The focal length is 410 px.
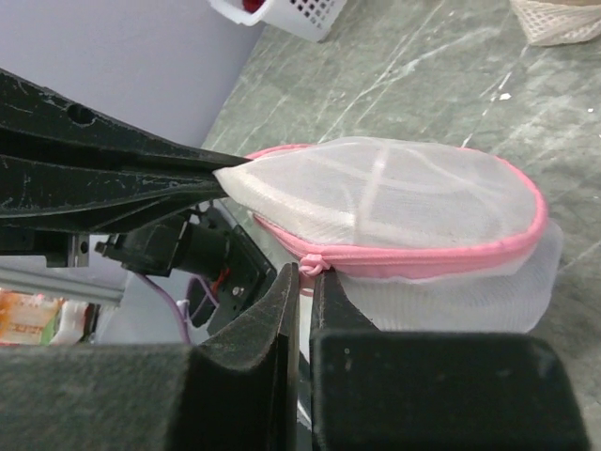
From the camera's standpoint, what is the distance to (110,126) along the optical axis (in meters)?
0.17

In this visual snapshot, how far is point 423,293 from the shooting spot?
0.496 feet

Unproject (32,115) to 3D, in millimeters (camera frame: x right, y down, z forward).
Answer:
(-93, -39, 148)

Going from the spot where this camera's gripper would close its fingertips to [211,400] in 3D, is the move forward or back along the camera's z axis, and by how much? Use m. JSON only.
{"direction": "back", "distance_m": 0.110}

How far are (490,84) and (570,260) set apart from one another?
165 mm

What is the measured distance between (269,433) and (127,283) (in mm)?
822

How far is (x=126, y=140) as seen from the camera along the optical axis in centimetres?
17.0

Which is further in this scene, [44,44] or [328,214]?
[44,44]

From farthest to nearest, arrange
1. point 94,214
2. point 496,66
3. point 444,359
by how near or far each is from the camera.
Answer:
point 496,66 > point 94,214 > point 444,359

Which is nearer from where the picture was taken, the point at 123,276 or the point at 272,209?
the point at 272,209

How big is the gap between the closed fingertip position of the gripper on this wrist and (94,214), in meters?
0.10

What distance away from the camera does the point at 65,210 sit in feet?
0.51

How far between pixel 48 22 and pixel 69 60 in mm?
54

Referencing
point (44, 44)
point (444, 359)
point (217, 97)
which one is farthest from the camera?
point (217, 97)

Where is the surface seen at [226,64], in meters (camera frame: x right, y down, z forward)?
(-0.130, -0.286, 0.730)

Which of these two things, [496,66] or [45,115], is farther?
[496,66]

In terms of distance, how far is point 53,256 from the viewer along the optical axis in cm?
20.1

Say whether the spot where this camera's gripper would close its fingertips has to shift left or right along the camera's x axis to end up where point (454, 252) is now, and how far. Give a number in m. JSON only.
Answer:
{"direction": "right", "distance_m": 0.048}

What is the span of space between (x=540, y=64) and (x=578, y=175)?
0.10 m

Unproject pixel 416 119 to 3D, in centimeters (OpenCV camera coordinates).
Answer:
(11.1, -10.1, 38.0)

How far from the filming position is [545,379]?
1.20 inches

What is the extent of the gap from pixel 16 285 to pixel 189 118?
0.38 metres

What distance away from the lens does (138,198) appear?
0.17 metres

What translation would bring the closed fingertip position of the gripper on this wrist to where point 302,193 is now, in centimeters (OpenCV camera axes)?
(-0.4, -3.1, 1.1)

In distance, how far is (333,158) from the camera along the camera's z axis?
0.574 feet

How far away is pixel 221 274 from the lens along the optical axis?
533mm

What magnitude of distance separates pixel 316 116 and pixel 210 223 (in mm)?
220
